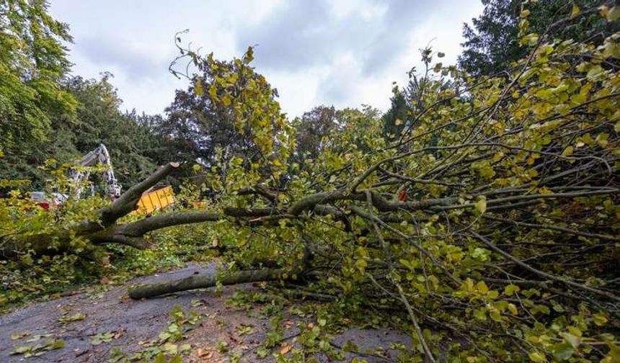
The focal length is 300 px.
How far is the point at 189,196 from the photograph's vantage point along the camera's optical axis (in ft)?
17.0

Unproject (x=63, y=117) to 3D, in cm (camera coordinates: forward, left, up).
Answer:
(1884, 1522, 399)

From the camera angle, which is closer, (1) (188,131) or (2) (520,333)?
(2) (520,333)

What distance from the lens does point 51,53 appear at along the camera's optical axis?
555 inches

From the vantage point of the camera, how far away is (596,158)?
1.28 m

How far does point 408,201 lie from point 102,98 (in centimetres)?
3175

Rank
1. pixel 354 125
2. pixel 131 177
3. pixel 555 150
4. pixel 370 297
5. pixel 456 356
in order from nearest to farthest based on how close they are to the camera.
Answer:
pixel 456 356
pixel 555 150
pixel 370 297
pixel 354 125
pixel 131 177

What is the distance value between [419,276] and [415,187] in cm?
117

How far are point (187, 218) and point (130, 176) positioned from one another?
2090cm

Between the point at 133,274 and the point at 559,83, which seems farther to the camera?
the point at 133,274

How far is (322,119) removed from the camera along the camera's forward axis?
71.3ft

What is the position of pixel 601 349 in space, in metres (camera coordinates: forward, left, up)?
(1.52, -1.45, -0.84)

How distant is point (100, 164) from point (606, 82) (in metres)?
4.80

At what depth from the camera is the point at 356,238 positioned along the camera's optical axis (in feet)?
6.87

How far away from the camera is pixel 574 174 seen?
211 centimetres

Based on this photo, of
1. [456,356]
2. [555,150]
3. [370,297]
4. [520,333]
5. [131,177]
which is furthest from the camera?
[131,177]

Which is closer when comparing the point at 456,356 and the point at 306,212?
the point at 456,356

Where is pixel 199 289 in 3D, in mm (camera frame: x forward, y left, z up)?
(3145, 1142, -1112)

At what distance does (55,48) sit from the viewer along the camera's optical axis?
1389 cm

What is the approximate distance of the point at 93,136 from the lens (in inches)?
830

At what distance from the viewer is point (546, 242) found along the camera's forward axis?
2.12m

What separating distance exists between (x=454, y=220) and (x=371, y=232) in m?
0.58

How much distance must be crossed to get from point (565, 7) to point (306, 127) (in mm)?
19690
